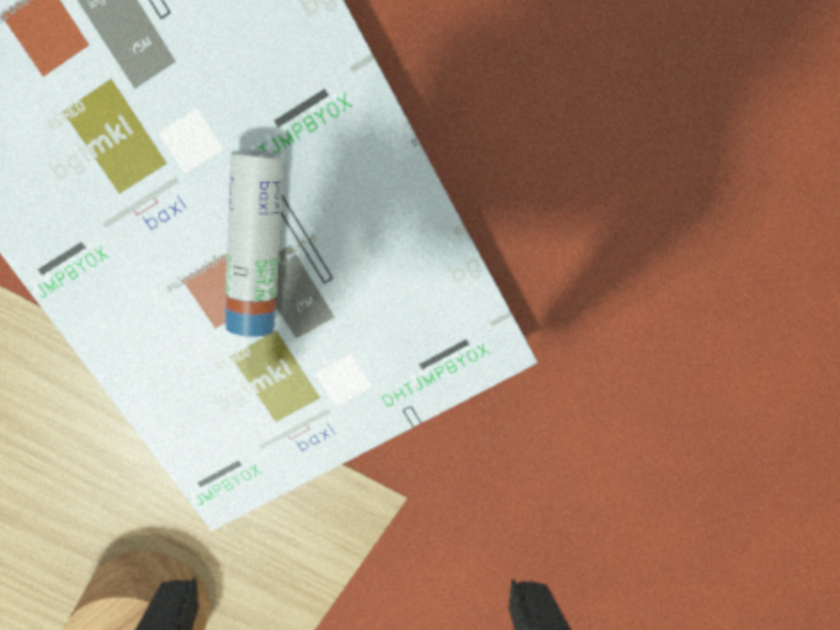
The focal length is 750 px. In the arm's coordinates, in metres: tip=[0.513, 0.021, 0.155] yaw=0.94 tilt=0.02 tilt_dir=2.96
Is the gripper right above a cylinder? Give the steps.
Cylinder: pixel (120, 613)
Going straight down, the gripper lands at: (356, 445)
Gap right in the picture ≈ -0.078 m
Gap up in the picture ≈ -0.058 m
Picture right, in the arm's axes = (cos(yaw), sin(yaw)) = (cos(0.94), sin(0.94)) = (0.590, 0.808)
Picture up, in the arm's axes = (-sin(yaw), cos(yaw)) = (-0.808, 0.590)
Move = gap right × picture right + gap up × picture up = -0.078 × (0.590, 0.808) + (-0.058) × (-0.808, 0.590) = (0.001, -0.097) m
Target = tip + move = (0.513, 0.021) + (0.001, -0.097) = (0.514, -0.076) m
Distance to move = √(0.001² + (-0.097)²) = 0.097 m
Lined up (within 0.02 m)? 0.097 ≥ 0.02, so no
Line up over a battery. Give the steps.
Battery: pixel (253, 241)
Going straight down, the gripper lands at: (356, 445)
Gap right in the picture ≈ -0.027 m
Gap up in the picture ≈ 0.068 m
Picture right, in the arm's axes = (cos(yaw), sin(yaw)) = (cos(0.94), sin(0.94)) = (0.590, 0.808)
Picture up, in the arm's axes = (-sin(yaw), cos(yaw)) = (-0.808, 0.590)
Move = gap right × picture right + gap up × picture up = -0.027 × (0.590, 0.808) + 0.068 × (-0.808, 0.590) = (-0.071, 0.018) m
Target = tip + move = (0.513, 0.021) + (-0.071, 0.018) = (0.442, 0.039) m
Distance to move = √((-0.071)² + 0.018²) = 0.073 m
Lined up before moving (within 0.02 m)? 0.073 ≥ 0.02, so no
